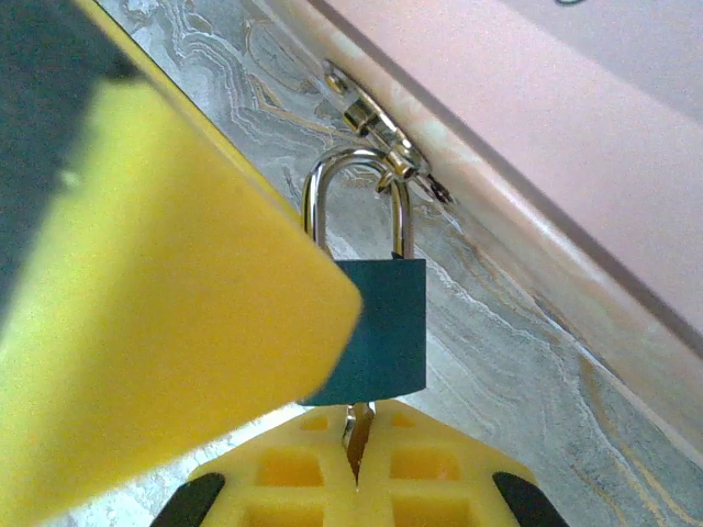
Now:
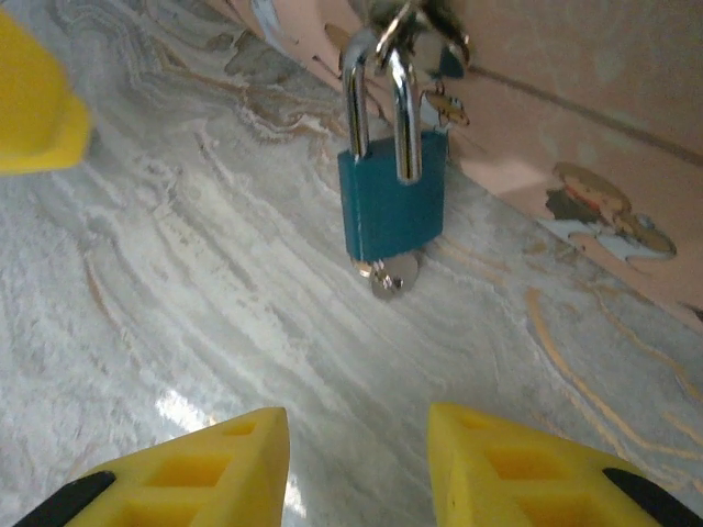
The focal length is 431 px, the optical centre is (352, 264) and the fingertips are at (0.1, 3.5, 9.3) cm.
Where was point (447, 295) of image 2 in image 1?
[504, 347]
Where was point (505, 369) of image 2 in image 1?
[553, 423]
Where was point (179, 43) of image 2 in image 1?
[276, 83]
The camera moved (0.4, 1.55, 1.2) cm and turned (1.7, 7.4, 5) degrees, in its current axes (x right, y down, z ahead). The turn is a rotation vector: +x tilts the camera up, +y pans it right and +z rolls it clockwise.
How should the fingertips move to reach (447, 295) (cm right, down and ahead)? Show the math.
Match in image 1: (504, 347)
Lens distortion: small
Corrected for the turn = (504, 347) rotated by (-1.7, -7.4, -5) degrees = (451, 346)
Parallax in y = 346 − 295 = 51 px
Pixels from centre = 346 − 264 = 82 px
Depth = (focal length × move down − pixels from centre × move ahead) ÷ parallax = (431 × 1.55 − 82 × 1.2) ÷ 51 = (668.05 − 98.4) ÷ 51 = 569.65 ÷ 51 = 11.2 cm
Right of the camera = (x − centre x) × depth ÷ focal length = (447 − 352) × 11.2 ÷ 431 = 2.5 cm
Down from the camera = (y − centre y) × depth ÷ focal length = (295 − 264) × 11.2 ÷ 431 = 0.8 cm
Offset = (right, down, depth) − fingertips = (2.5, 0.8, 11.2) − (0.1, 3.5, 9.3) = (2.4, -2.7, 1.9) cm
Is that point where the fingertips would close? no
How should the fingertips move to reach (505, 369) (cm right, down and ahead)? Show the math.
Match in image 1: (553, 423)
Lens distortion: small
Corrected for the turn = (553, 423) rotated by (-1.7, -7.4, -5) degrees = (503, 414)
Parallax in y = 414 − 369 = 45 px
Pixels from centre = 414 − 264 = 150 px
Depth = (focal length × move down − pixels from centre × move ahead) ÷ parallax = (431 × 1.55 − 150 × 1.2) ÷ 45 = (668.05 − 180) ÷ 45 = 488.05 ÷ 45 = 10.8 cm
Right of the camera = (x − centre x) × depth ÷ focal length = (505 − 352) × 10.8 ÷ 431 = 3.8 cm
Down from the camera = (y − centre y) × depth ÷ focal length = (369 − 264) × 10.8 ÷ 431 = 2.6 cm
Offset = (right, down, depth) − fingertips = (3.8, 2.6, 10.8) − (0.1, 3.5, 9.3) = (3.7, -0.9, 1.5) cm
Is that point where the fingertips would close? no
